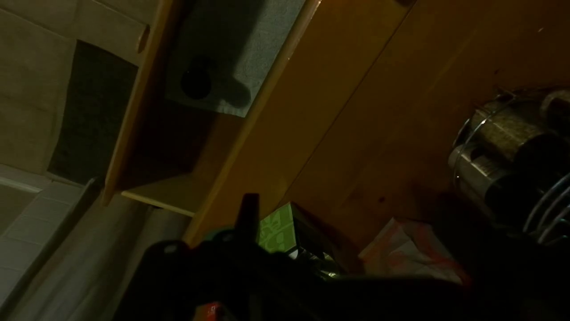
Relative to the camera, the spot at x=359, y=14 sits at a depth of 32 centimeters.
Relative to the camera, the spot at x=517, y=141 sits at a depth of 33 centimeters.
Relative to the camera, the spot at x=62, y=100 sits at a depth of 123 centimeters.
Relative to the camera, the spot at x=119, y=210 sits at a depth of 128 centimeters.
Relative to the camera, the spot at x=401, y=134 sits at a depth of 40 centimeters.
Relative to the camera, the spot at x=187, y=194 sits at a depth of 64 centimeters.
